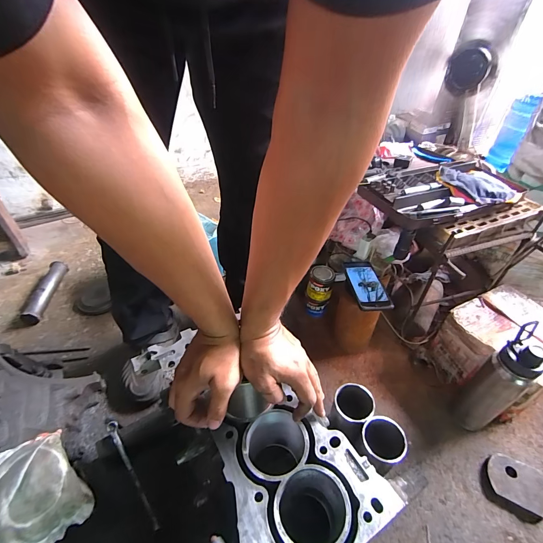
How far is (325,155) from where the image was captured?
21.7 cm

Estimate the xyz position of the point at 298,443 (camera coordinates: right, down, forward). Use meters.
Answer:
(0.040, 0.255, 0.440)

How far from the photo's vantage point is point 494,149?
1.710 meters

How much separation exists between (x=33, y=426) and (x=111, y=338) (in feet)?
0.978

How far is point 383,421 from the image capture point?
0.564 m

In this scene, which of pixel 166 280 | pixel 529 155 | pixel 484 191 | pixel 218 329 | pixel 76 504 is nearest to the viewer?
pixel 166 280

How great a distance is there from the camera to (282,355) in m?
0.352

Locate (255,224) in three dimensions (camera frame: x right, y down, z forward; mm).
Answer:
(-15, -44, 294)

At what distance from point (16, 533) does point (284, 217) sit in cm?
52.2

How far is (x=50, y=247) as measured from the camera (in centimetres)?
113.8

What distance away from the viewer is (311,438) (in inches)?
15.50

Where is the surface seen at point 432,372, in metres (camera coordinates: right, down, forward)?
(0.413, 0.260, 0.755)

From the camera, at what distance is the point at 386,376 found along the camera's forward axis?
2.487 ft

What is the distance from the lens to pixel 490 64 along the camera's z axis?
727 mm

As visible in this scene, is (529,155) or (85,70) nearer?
(85,70)

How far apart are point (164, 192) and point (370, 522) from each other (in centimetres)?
40.7

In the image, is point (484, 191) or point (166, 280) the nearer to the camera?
point (166, 280)

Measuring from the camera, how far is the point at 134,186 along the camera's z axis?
0.762 feet

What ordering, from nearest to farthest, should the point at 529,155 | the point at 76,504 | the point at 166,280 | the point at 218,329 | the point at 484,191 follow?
the point at 166,280 → the point at 218,329 → the point at 76,504 → the point at 484,191 → the point at 529,155

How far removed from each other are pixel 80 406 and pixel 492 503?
862 millimetres

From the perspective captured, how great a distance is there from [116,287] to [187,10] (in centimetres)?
48.7

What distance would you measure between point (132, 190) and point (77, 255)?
1047mm
